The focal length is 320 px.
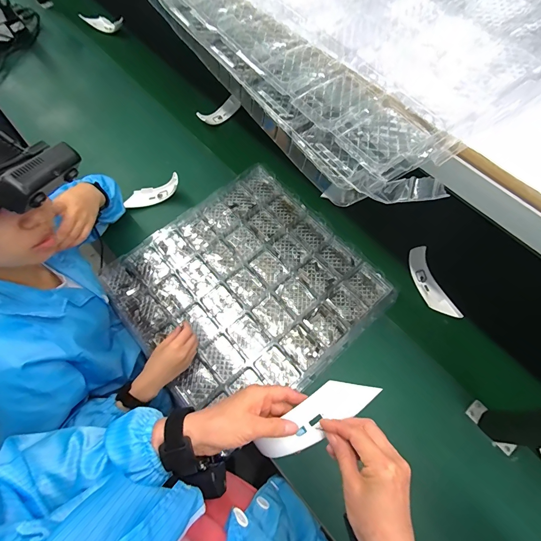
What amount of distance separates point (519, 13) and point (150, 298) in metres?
0.79

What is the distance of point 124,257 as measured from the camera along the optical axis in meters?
0.77

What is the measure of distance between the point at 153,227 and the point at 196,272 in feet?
0.67

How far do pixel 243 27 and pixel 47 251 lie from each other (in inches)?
16.09

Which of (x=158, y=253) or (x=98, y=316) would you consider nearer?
(x=98, y=316)

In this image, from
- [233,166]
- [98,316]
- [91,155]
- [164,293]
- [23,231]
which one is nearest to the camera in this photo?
[23,231]

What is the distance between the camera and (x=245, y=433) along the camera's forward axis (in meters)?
0.35

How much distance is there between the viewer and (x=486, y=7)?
41.7 centimetres

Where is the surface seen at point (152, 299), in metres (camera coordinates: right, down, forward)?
(-0.274, 0.068, 0.737)

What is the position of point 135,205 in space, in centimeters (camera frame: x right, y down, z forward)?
(-36.1, -17.5, 85.3)

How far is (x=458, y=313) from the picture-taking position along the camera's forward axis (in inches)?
28.51

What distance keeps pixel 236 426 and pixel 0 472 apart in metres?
0.22

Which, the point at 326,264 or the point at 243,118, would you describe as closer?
the point at 326,264

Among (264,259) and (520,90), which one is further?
(264,259)

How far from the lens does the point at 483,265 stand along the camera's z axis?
752mm

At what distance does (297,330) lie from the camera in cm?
70.5

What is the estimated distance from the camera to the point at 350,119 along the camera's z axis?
1.094 feet

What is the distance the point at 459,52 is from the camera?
38.5 centimetres

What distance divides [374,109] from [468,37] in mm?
191

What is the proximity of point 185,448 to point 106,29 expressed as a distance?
1.46 metres

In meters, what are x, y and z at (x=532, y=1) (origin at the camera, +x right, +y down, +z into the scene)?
(0.343, -0.352, 0.415)

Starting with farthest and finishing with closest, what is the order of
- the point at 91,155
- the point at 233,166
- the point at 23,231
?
1. the point at 233,166
2. the point at 91,155
3. the point at 23,231

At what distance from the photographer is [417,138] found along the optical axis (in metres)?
0.33
